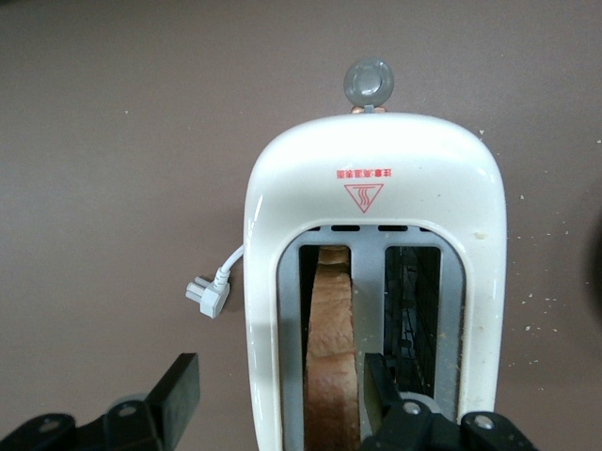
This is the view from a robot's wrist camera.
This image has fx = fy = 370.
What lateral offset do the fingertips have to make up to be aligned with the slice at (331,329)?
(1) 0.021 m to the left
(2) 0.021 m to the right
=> 2
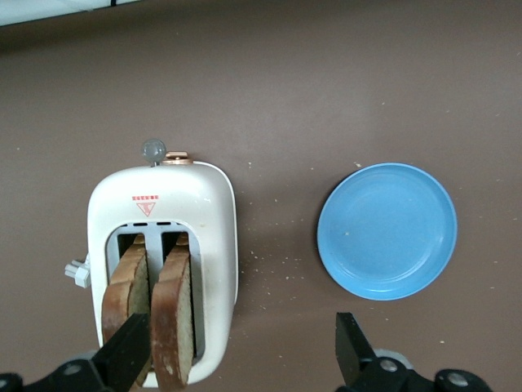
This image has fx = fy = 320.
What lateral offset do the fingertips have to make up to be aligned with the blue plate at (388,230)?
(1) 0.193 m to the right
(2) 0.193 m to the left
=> 1
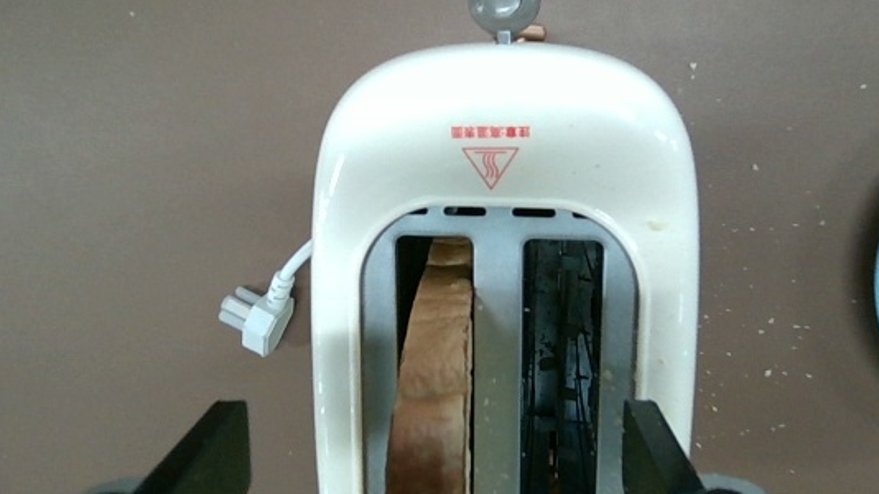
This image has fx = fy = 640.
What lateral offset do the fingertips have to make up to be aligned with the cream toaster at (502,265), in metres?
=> 0.018 m to the right
